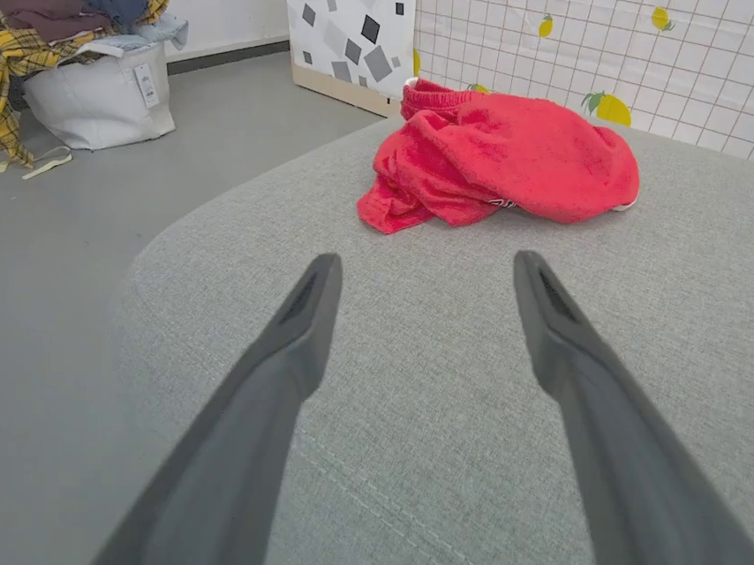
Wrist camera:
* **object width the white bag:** 20.6 centimeters
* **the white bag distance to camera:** 101.3 centimeters
